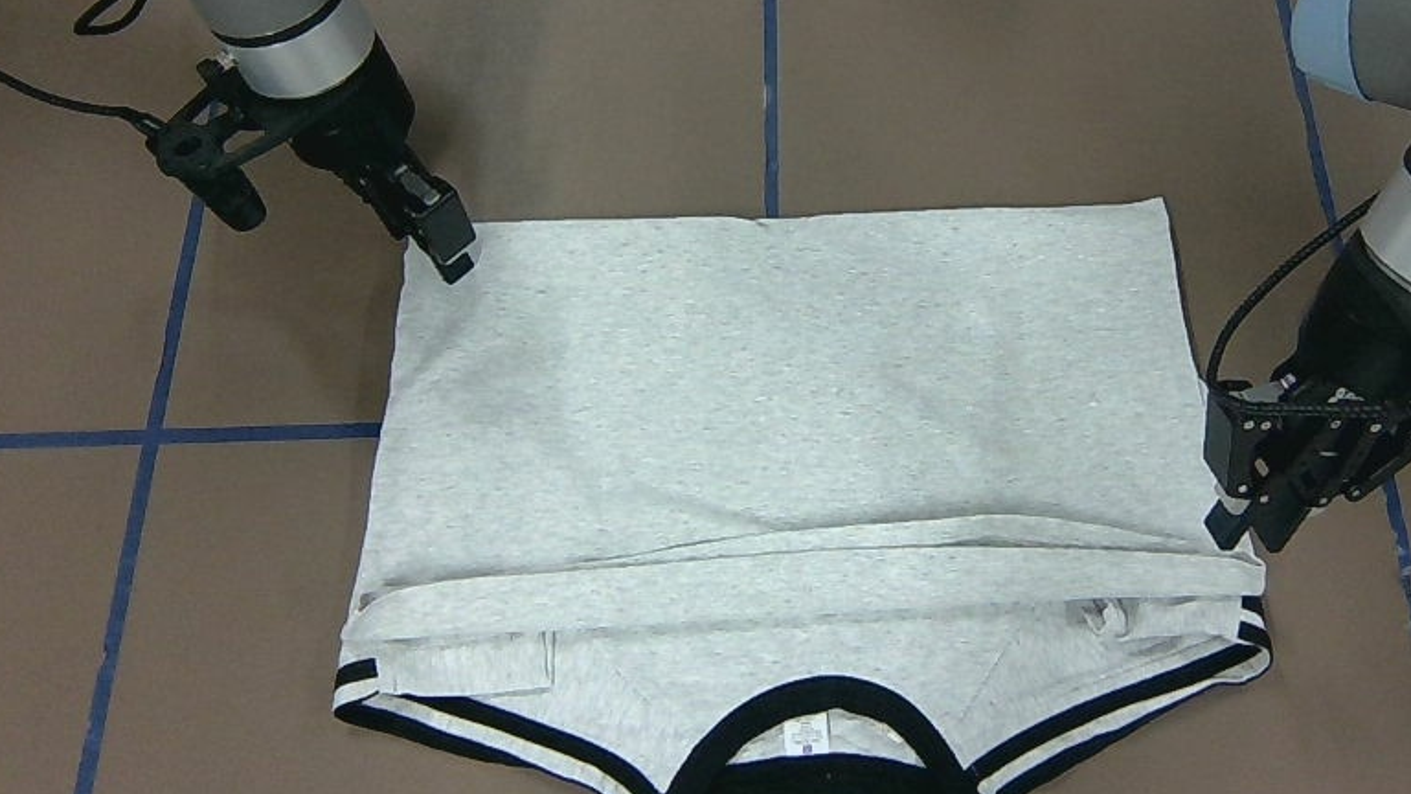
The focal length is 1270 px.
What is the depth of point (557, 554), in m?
0.784
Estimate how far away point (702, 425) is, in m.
0.828
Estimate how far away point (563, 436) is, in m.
0.812
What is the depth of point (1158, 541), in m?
0.780
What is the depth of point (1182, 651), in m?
0.775
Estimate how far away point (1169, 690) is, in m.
0.764
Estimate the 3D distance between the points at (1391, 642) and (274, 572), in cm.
69.2
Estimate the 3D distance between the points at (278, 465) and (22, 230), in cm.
25.3
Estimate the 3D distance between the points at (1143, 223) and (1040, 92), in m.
0.135
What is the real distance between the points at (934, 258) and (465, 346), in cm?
31.7
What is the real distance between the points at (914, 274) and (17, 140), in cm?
63.4
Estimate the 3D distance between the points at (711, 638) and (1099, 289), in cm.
34.4
